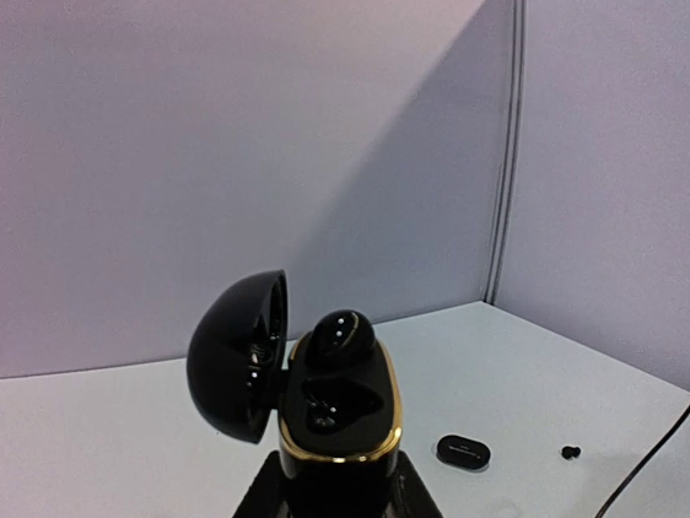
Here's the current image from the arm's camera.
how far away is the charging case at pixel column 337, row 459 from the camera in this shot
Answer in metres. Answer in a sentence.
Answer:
The charging case at pixel column 337, row 459 sits about 0.062m away.
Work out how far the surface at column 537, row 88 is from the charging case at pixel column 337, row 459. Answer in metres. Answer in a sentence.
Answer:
I get 1.053m.
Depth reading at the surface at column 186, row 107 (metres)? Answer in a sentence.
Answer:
The camera is 0.544m from the surface at column 186, row 107.
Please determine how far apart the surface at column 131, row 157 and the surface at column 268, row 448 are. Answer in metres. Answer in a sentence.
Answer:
The distance is about 0.424m.
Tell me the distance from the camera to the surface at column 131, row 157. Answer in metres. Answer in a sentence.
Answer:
The camera is 0.520m from the surface at column 131, row 157.
